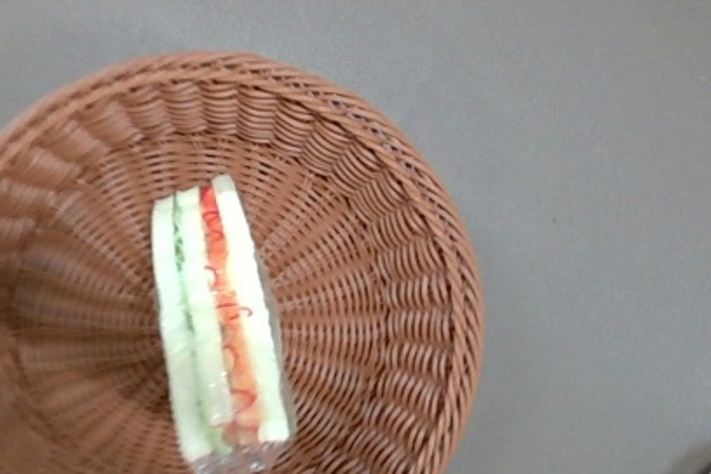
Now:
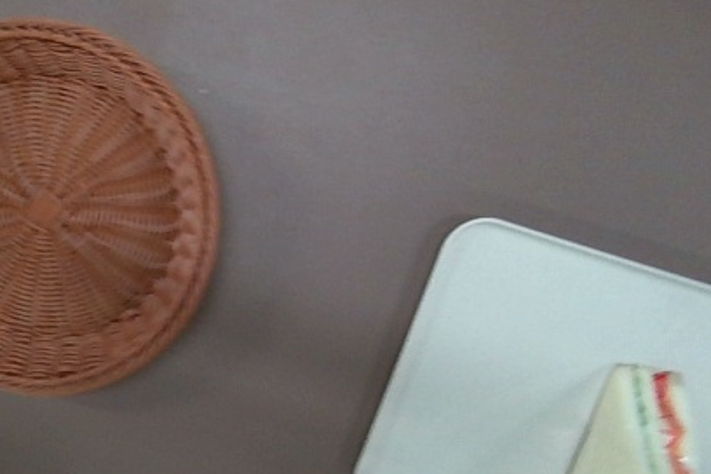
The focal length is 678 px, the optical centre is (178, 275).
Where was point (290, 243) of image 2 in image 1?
[508, 433]
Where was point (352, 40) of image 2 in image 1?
[658, 192]
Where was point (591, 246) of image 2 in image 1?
out of view
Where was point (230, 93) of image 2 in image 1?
[483, 222]
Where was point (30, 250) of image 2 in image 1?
[157, 374]
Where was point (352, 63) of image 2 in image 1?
[650, 221]
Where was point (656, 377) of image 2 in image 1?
out of view
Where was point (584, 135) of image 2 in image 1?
out of view
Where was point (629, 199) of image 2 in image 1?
out of view
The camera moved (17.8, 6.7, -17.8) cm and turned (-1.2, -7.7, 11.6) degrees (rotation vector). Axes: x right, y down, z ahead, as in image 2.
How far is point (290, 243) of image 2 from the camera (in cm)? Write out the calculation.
In image 1: (508, 433)
Lens distortion: small
Without the rotation = (508, 433) rotated by (1.2, 7.7, -11.6) degrees = (654, 346)
Disparity in x = 654 - 290 = 364 px
Pixels from centre = 654 - 178 = 476 px
Depth = (focal length · move right - pixels from centre · move ahead) / disparity = (678 · 17.8 - 476 · (-17.8)) / 364 = (12068.4 - (-8472.8)) / 364 = 20541.2 / 364 = 56.4 cm
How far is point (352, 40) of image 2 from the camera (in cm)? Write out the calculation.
In image 1: (658, 192)
Lens distortion: small
Without the rotation = (658, 192) rotated by (1.2, 7.7, -11.6) degrees = (780, 51)
Disparity in x = 780 - 352 = 428 px
Pixels from centre = 780 - 178 = 602 px
Depth = (focal length · move right - pixels from centre · move ahead) / disparity = (678 · 17.8 - 602 · (-17.8)) / 428 = (12068.4 - (-10715.6)) / 428 = 22784 / 428 = 53.2 cm
